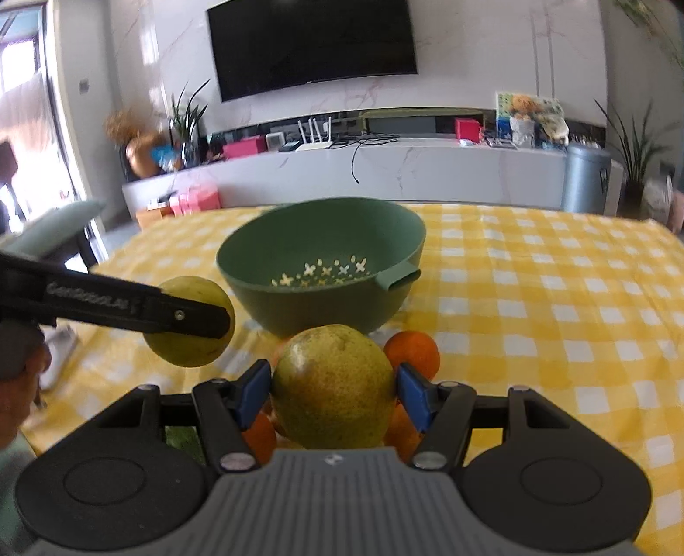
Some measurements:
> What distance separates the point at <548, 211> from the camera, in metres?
0.490 metres.
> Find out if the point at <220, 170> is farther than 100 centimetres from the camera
Yes.
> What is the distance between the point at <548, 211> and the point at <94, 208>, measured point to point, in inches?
43.3 inches.
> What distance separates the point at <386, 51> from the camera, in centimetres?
142.4 centimetres.
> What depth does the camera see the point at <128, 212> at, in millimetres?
2364 millimetres.
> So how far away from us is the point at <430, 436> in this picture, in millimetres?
66 millimetres.
